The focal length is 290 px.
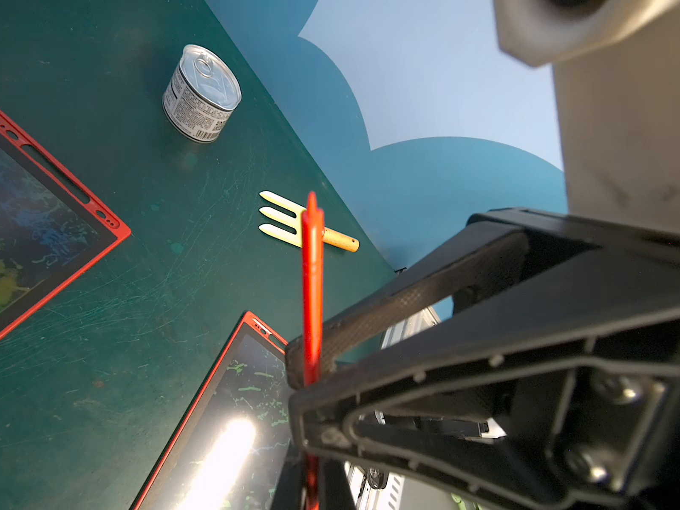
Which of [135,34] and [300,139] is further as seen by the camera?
[300,139]

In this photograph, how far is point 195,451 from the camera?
237 mm

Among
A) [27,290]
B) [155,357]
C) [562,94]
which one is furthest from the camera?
[155,357]

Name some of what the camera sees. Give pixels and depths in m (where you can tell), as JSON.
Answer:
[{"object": "tin can", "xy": [202, 93], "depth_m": 0.311}, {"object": "pale fork", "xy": [298, 223]}]

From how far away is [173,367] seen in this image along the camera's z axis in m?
0.248

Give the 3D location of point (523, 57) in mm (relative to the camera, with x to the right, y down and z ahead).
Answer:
(42, -42, 75)

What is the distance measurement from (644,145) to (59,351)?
322 mm

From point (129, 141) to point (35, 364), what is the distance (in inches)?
8.47

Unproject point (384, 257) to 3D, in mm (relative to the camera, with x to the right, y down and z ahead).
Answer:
(96, 10, 663)

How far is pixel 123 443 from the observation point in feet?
0.662

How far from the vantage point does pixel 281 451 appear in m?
0.301

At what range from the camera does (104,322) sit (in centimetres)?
22.0

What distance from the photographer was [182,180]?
0.320m

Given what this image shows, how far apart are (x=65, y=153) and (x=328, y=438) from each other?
327 millimetres

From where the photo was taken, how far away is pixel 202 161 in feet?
1.151

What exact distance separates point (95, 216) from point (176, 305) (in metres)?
0.104

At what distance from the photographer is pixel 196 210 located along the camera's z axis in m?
0.321

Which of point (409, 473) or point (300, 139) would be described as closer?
point (409, 473)
